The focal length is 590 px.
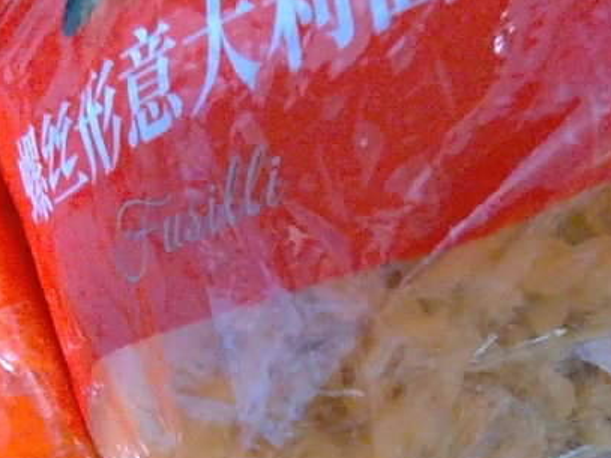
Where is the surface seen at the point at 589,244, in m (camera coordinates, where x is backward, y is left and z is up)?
(-0.069, -0.035, -0.002)

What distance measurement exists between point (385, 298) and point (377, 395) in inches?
0.56

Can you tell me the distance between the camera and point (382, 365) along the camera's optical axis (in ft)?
0.26

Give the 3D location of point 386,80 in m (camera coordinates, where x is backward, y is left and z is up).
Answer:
(-0.075, -0.010, 0.019)

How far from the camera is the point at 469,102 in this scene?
0.232 feet

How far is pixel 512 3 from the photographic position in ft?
0.22

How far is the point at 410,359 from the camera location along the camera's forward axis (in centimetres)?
7.8

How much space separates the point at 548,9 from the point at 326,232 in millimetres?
38

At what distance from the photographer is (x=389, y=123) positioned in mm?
75

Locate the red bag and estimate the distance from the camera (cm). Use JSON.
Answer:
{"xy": [401, 141], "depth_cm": 7.4}

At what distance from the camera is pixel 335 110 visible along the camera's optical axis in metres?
0.08

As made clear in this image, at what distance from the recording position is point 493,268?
0.239 ft

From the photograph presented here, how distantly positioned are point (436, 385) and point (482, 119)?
1.40 inches

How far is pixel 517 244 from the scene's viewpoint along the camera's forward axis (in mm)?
72
